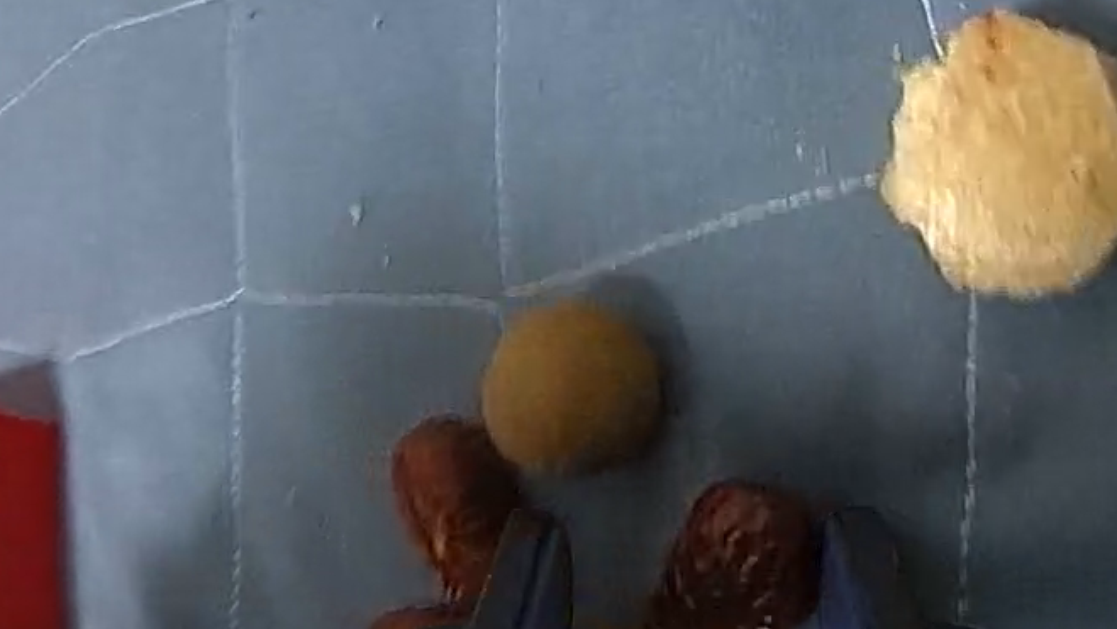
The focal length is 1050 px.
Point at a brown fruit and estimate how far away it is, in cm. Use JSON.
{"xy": [741, 577], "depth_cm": 11.2}
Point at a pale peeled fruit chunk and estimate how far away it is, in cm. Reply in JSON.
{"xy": [1024, 163], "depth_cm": 9.6}
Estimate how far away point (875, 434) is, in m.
0.12
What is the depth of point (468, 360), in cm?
14.8
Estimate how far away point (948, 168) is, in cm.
10.1
